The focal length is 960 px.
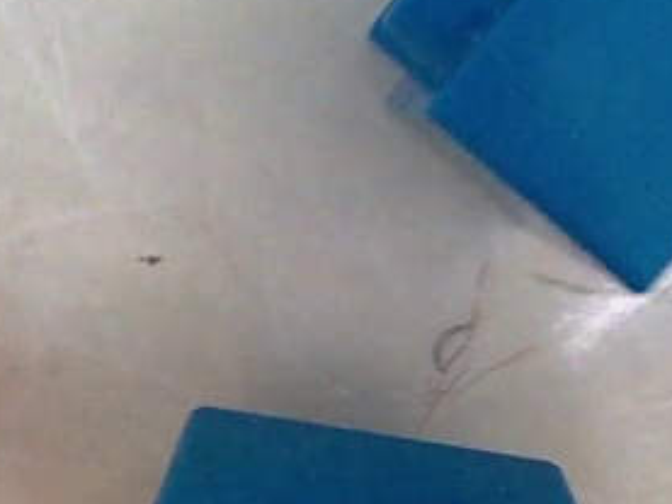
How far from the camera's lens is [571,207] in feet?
0.204

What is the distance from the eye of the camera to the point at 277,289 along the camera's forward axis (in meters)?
0.092

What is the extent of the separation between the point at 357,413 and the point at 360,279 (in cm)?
1.4

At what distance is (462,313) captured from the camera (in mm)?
94

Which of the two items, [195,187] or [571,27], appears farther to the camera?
[195,187]

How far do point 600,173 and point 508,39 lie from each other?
1.0cm

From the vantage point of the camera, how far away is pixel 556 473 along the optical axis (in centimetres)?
8.1

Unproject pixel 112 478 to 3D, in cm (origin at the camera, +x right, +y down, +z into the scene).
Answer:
(-2.3, 2.3, 9.5)

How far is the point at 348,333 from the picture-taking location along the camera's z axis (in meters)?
0.094

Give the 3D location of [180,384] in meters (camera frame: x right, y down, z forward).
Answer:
(-0.015, 0.013, 0.094)

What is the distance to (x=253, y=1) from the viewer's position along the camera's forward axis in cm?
8.8

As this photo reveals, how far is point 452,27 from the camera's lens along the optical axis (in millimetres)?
66

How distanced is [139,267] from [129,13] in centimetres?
2.3

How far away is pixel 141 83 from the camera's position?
0.089 meters

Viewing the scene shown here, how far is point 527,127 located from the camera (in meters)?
0.061

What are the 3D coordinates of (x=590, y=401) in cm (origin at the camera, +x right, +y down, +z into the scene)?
(2.6, 1.5, 9.6)

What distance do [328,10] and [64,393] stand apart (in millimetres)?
45

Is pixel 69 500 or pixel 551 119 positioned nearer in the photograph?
pixel 551 119
